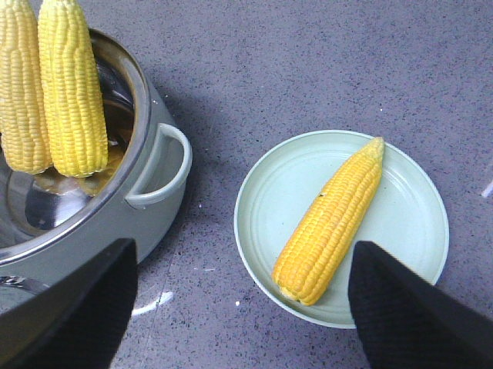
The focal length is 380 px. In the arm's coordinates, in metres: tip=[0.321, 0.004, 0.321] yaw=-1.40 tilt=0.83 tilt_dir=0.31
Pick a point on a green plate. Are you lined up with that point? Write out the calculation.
Green plate: at (406, 221)
Spot straight below the gripper: (282, 329)
Gap right in the picture ≈ 0.121 m
Gap up in the picture ≈ 0.097 m
Picture right, in the arm's axes = (cos(yaw), sin(yaw)) = (cos(-1.40), sin(-1.40)) = (0.170, -0.985)
Picture up, in the arm's axes = (-sin(yaw), cos(yaw)) = (0.985, 0.170)
Move = gap right * picture right + gap up * picture up = 0.121 * (0.170, -0.985) + 0.097 * (0.985, 0.170) = (0.116, -0.103) m
New position = tip + move = (0.321, 0.004) + (0.116, -0.103) = (0.437, -0.099) m
Length of the move = sqrt(0.116^2 + (-0.103)^2) = 0.155 m
Lined up (within 0.02 m)? 0.155 >= 0.02, so no
